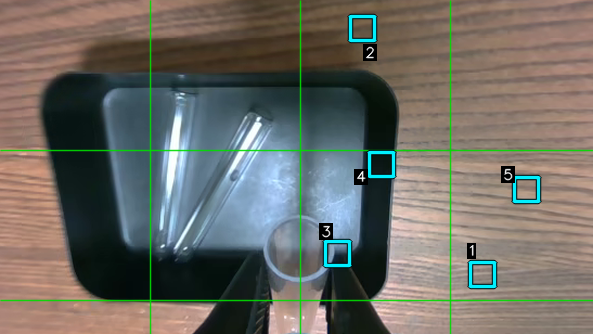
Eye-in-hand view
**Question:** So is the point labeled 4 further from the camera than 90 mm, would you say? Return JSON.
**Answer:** {"estimate": true}

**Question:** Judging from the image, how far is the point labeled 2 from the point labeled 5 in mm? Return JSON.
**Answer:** {"estimate_mm": 146}

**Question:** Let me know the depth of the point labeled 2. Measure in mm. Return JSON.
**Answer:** {"estimate_mm": 206}

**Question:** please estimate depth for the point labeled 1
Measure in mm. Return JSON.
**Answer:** {"estimate_mm": 240}

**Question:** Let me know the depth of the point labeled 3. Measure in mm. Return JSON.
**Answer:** {"estimate_mm": 236}

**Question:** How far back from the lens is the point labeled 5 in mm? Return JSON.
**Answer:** {"estimate_mm": 225}

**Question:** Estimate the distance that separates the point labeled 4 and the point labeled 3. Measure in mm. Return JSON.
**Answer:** {"estimate_mm": 70}

